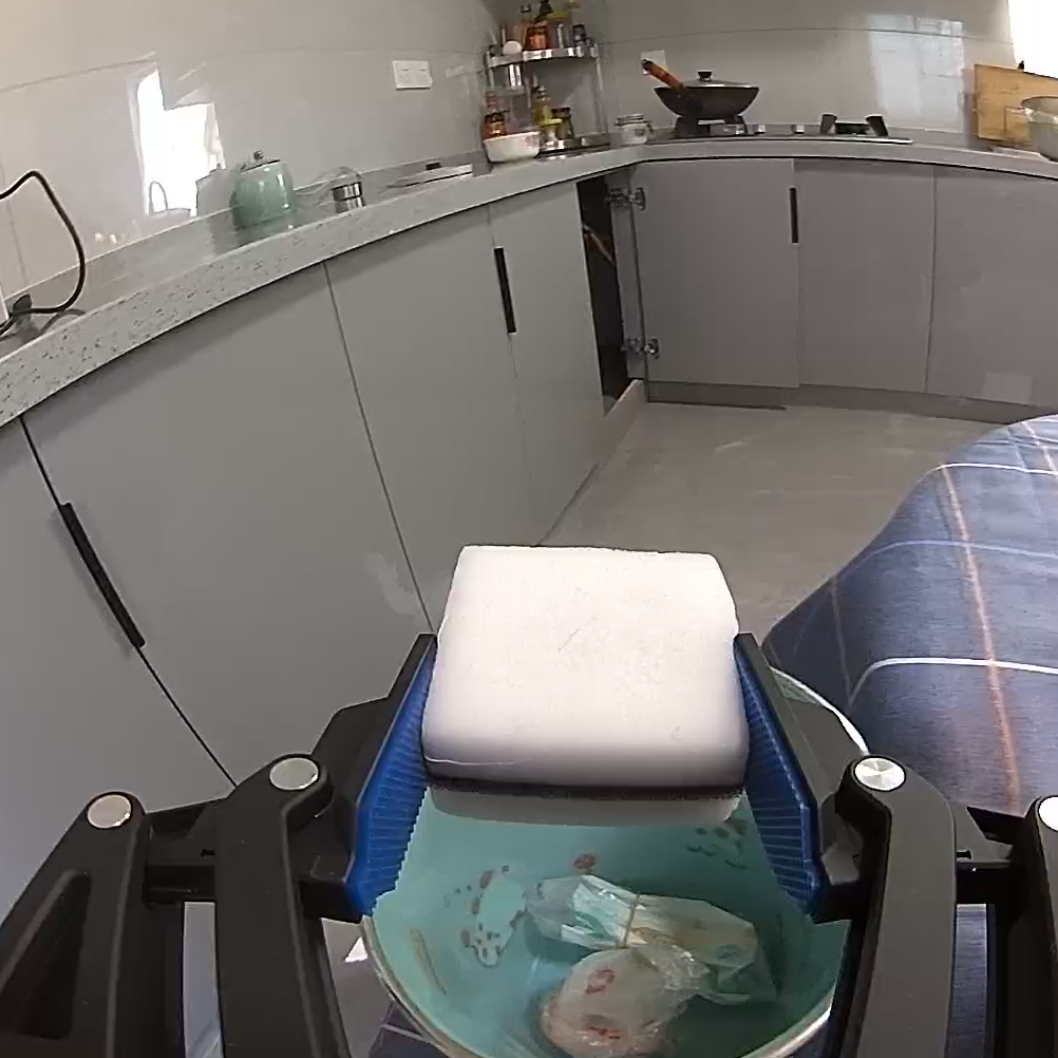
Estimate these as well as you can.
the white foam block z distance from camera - 11.0cm.
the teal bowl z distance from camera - 17.3cm.
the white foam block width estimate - 5.2cm.
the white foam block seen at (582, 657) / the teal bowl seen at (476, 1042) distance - 19.0cm.
